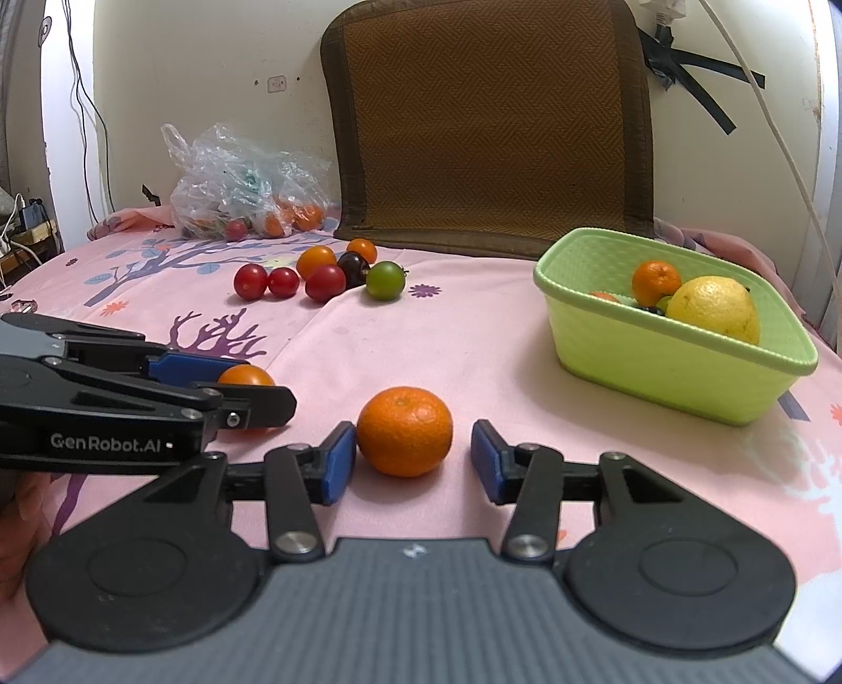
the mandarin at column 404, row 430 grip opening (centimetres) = 4
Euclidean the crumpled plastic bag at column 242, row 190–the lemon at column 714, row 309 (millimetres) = 511
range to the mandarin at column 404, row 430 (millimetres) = 138
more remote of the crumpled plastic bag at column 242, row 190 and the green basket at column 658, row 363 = crumpled plastic bag
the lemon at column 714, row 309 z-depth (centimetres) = 16
